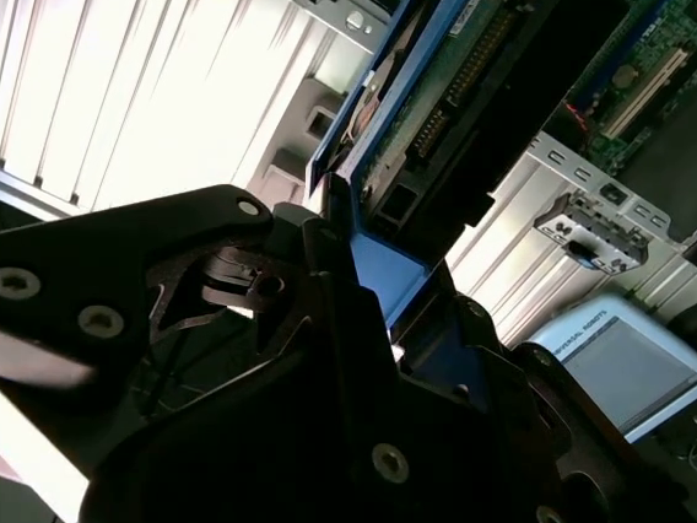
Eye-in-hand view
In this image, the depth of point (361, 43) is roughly 27.9 cm.
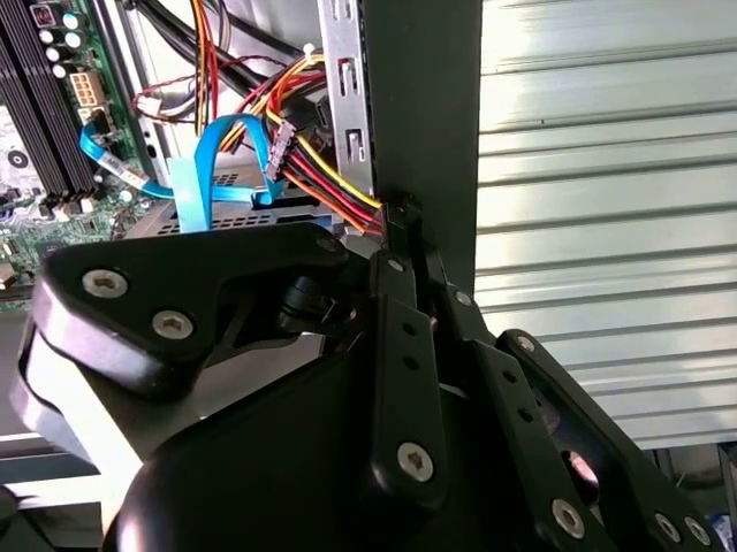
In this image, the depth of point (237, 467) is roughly 6.1 cm.
